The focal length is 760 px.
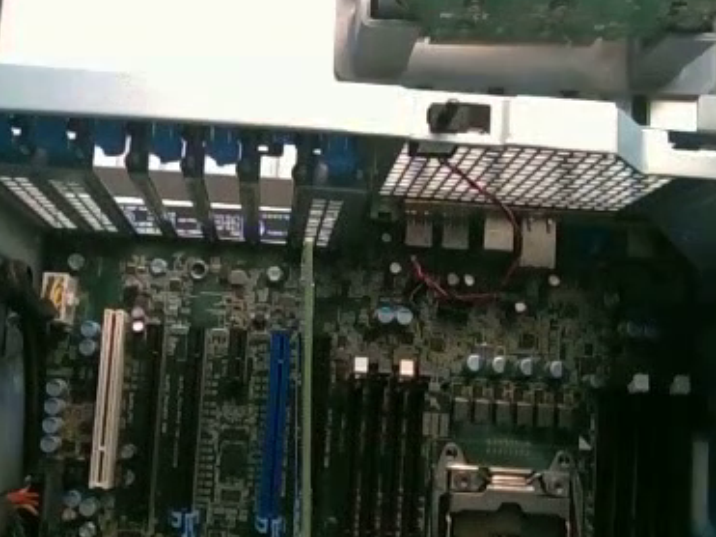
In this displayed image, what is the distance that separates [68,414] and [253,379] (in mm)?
93

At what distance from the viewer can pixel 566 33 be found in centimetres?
40.8

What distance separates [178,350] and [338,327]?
8.1 cm

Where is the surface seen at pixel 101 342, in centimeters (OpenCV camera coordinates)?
(-12.5, 3.6, 35.7)

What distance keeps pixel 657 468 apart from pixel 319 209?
218 millimetres

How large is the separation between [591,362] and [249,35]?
0.249 metres

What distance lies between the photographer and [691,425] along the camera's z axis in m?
0.390

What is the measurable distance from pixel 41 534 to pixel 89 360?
0.086m

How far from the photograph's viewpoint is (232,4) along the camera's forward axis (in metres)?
0.426

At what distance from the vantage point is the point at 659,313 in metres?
0.402

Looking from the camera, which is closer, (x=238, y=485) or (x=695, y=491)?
(x=238, y=485)

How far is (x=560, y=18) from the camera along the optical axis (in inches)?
15.47

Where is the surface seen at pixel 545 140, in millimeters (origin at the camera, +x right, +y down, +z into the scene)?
(57, -39, 250)

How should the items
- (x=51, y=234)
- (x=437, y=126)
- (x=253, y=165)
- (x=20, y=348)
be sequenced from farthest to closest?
(x=51, y=234), (x=20, y=348), (x=253, y=165), (x=437, y=126)

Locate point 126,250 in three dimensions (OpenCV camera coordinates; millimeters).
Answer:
(-117, -9, 376)

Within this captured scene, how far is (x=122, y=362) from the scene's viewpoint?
357 millimetres

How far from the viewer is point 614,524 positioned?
378 millimetres

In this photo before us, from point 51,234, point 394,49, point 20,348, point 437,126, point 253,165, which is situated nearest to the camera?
point 437,126

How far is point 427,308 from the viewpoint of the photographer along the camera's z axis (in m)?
0.388

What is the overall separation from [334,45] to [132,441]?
9.34 inches

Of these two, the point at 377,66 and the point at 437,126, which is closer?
the point at 437,126

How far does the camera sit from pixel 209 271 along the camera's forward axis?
38.0cm
